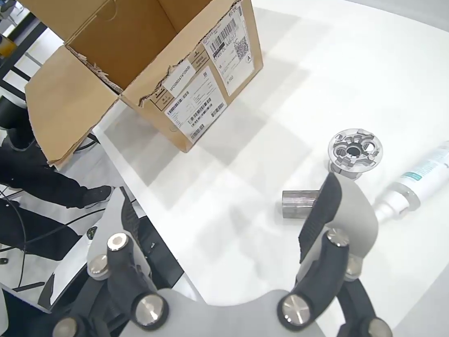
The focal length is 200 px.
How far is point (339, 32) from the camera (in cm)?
36.3
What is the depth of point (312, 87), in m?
0.343
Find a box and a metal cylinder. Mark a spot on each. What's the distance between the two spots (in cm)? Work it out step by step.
Box: pixel (164, 38), depth ≈ 47.5 cm
Metal cylinder: pixel (296, 203), depth ≈ 25.2 cm
Gap in the image plane ≈ 45.3 cm
Depth gap = 47.5 - 25.2 = 22.3 cm
Straight-line distance = √(gap in the image plane² + depth gap²) = √(45.3² + 22.3²) = 50.5 cm
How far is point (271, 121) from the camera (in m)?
0.346
